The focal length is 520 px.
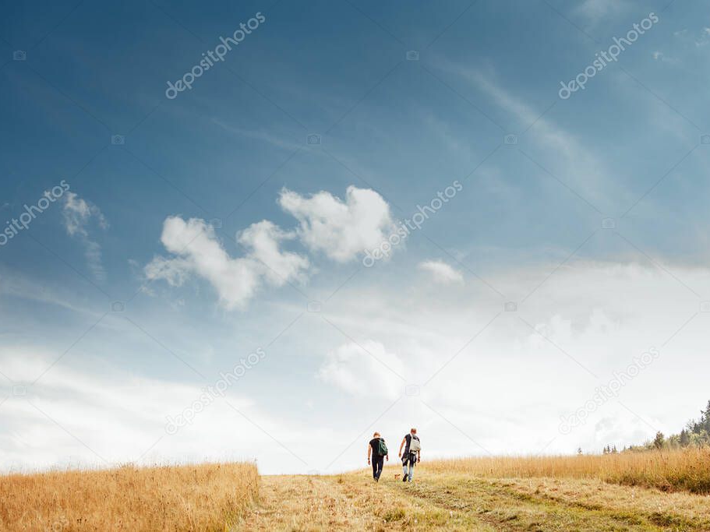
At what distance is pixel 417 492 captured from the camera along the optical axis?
70.7ft

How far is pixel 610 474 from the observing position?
74.0 feet

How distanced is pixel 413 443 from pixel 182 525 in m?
15.3

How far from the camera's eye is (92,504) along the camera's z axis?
15.9 metres

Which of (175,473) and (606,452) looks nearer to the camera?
(175,473)

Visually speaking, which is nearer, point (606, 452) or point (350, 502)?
point (350, 502)

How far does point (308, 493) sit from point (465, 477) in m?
8.86

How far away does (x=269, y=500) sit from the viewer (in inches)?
719

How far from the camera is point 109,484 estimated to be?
18954 millimetres

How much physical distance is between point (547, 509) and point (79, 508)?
46.1 feet

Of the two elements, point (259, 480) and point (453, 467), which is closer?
point (259, 480)

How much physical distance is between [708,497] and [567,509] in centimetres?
493

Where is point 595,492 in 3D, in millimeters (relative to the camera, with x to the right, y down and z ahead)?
(8294, 7870, 17775)

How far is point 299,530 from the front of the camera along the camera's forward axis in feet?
41.7

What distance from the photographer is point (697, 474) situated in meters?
19.5

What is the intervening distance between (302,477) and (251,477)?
7930 millimetres

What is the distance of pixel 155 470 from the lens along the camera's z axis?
75.7 feet

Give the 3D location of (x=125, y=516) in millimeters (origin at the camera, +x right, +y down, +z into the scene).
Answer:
(-5990, 6584, 13849)

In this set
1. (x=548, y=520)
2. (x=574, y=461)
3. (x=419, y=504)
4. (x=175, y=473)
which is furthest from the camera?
(x=574, y=461)

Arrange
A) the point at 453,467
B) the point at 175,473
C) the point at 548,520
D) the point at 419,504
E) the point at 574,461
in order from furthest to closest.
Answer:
the point at 453,467 → the point at 574,461 → the point at 175,473 → the point at 419,504 → the point at 548,520

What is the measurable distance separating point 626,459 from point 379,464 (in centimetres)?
1151

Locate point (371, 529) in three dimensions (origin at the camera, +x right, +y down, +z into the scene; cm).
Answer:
(41, 655, 1292)

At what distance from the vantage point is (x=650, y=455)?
2288 centimetres
